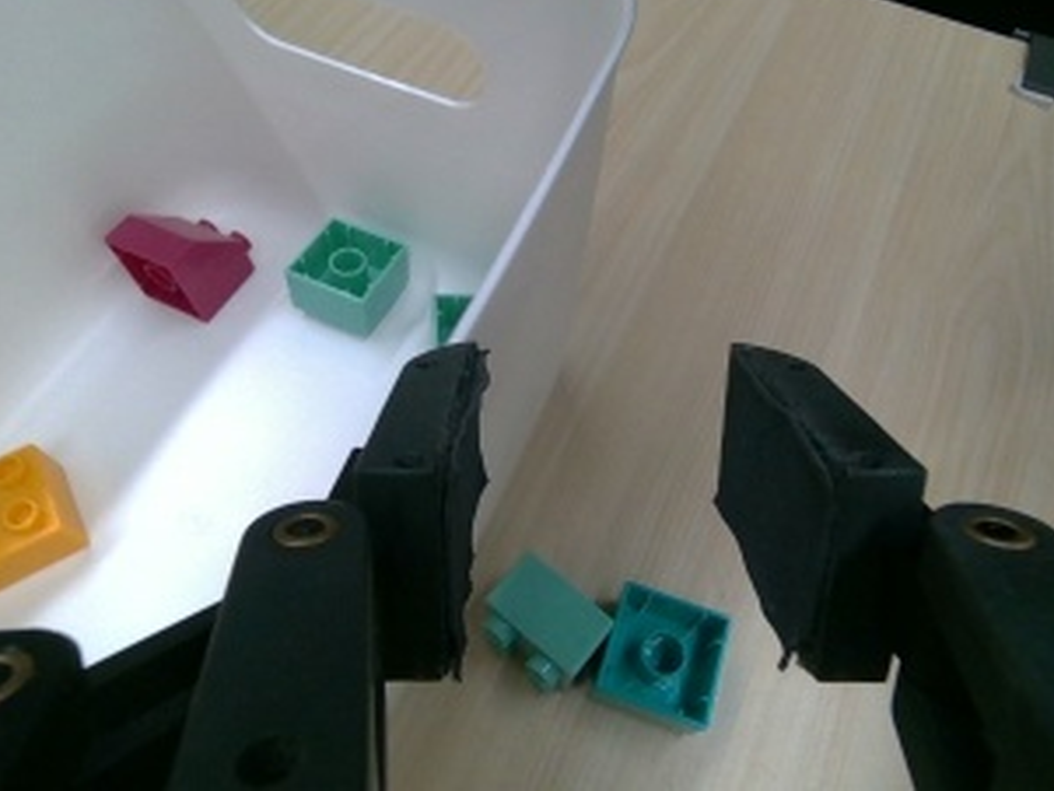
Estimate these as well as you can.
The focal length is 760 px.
To place the maroon brick @ (x=176, y=264) at the lighter green brick @ (x=548, y=621), the robot would have to move it horizontally to the right in the image.
In this shot, the vertical image direction of the maroon brick @ (x=176, y=264) with respect to the teal brick @ (x=660, y=652) is up.
The teal brick @ (x=660, y=652) lies, in relation to the maroon brick @ (x=176, y=264), on the right side of it in the image.
In this shot, the vertical image direction of the lighter green brick @ (x=548, y=621) with respect to the maroon brick @ (x=176, y=264) is down.
